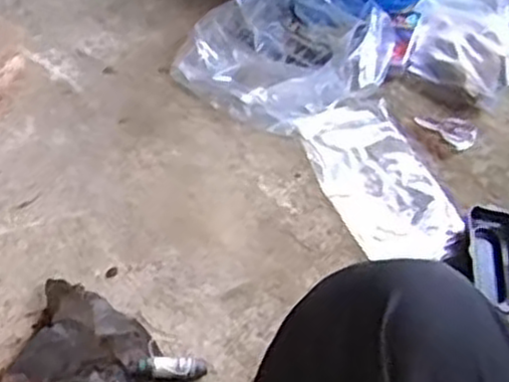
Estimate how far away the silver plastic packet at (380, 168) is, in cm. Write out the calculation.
Edges: (331, 108), (433, 259)
Real size ≈ 18.6 cm
Size in the image = √((433 − 331)² + (259 − 108)²) = 182 px
Focal length ≈ 770 px
Depth = focal length × real size ÷ size in the image = 770 × 18.6 ÷ 182 = 78.7 cm
